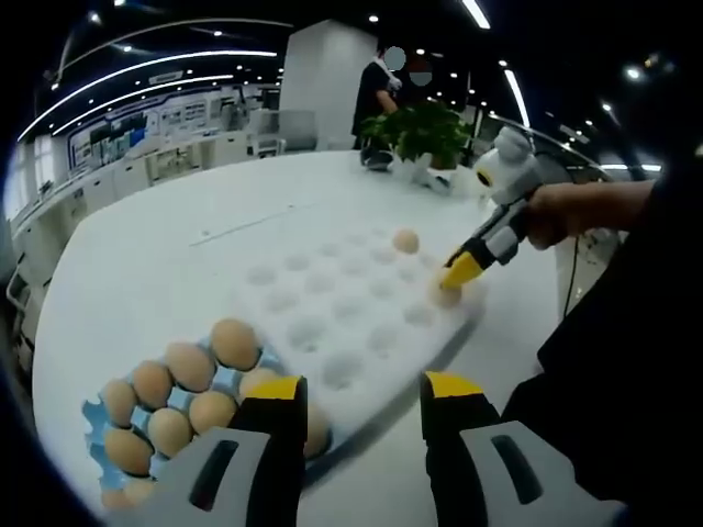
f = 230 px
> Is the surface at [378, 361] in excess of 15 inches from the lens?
No
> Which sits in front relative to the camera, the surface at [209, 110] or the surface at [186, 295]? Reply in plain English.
Closer: the surface at [186, 295]
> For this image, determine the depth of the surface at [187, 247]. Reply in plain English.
Its depth is about 13.2 inches.
